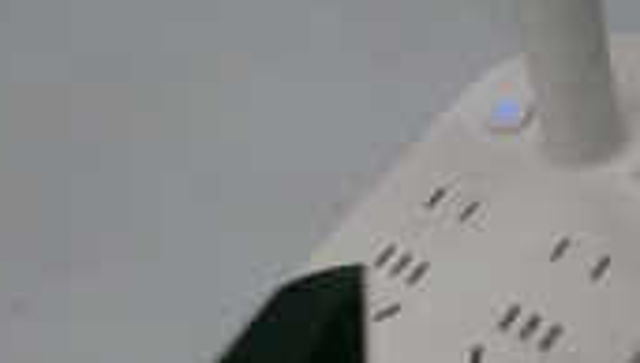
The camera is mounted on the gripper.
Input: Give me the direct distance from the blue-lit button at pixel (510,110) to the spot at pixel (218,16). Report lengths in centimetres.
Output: 19.9
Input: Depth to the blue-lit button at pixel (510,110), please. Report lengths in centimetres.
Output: 24.6
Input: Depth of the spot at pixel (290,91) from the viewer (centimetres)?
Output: 35.0
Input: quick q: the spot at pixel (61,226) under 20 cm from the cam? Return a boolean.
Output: false
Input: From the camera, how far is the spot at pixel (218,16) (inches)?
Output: 16.1
